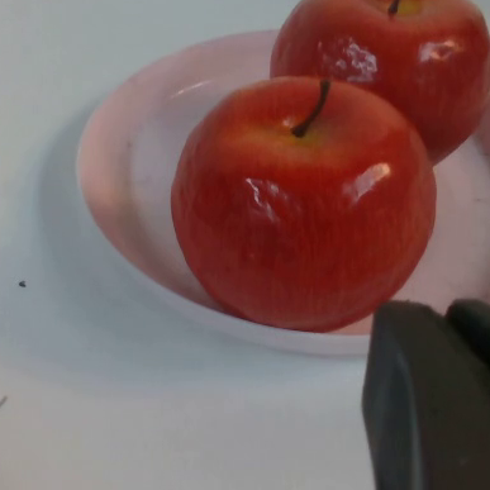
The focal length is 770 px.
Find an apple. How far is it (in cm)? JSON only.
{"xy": [304, 185], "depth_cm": 21.3}
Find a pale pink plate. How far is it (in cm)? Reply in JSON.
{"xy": [488, 250], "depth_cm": 28.7}
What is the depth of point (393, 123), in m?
0.229
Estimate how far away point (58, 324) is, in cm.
27.1
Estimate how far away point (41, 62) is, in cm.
39.6
